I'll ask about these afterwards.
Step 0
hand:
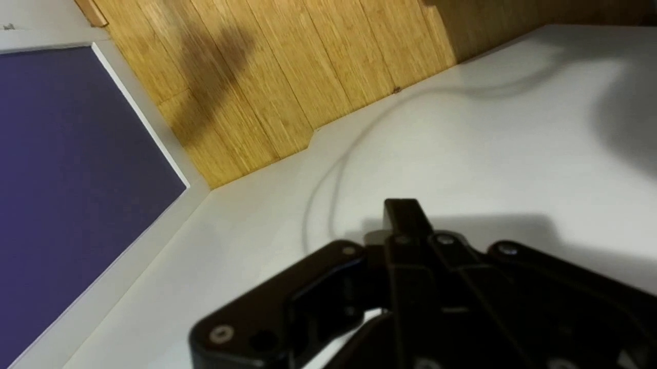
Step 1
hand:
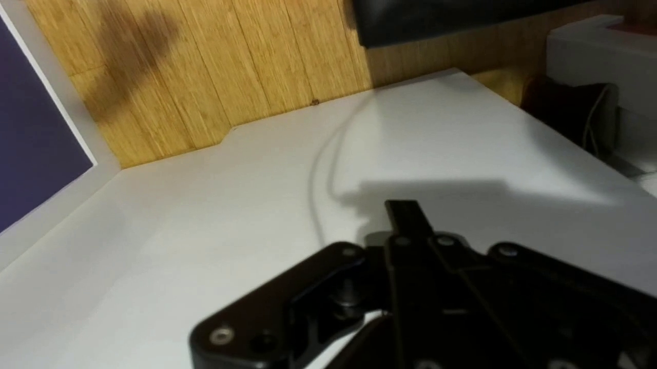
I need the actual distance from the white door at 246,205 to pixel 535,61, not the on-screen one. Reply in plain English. The actual distance between the white door at 246,205 and pixel 535,61 is close to 0.92 m.
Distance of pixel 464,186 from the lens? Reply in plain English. Seen from the camera, pixel 464,186 lies at a depth of 0.53 m.
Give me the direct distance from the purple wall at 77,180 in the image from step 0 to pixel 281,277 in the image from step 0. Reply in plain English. The 3D distance between the purple wall at 77,180 in the image from step 0 and pixel 281,277 in the image from step 0 comes to 0.87 m.
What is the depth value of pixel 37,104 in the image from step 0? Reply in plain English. Pixel 37,104 in the image from step 0 sits 0.78 m from the camera.
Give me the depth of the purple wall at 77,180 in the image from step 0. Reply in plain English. From the lens, the purple wall at 77,180 in the image from step 0 is about 0.80 m away.
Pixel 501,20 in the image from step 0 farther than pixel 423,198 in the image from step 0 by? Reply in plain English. Along the optical axis, pixel 501,20 in the image from step 0 lies beyond pixel 423,198 in the image from step 0 by 0.49 m.
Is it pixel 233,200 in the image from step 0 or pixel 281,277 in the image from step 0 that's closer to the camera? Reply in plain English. For pixel 233,200 in the image from step 0 versus pixel 281,277 in the image from step 0, closer to the camera is pixel 281,277 in the image from step 0.
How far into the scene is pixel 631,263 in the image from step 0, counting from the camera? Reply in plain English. The depth at pixel 631,263 in the image from step 0 is 0.28 m.
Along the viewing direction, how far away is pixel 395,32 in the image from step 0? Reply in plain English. Pixel 395,32 in the image from step 0 is at a depth of 1.03 m.
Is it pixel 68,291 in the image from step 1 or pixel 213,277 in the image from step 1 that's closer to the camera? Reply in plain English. Between pixel 213,277 in the image from step 1 and pixel 68,291 in the image from step 1, the nearer to the camera turns out to be pixel 213,277 in the image from step 1.
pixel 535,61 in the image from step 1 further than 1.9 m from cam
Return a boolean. False
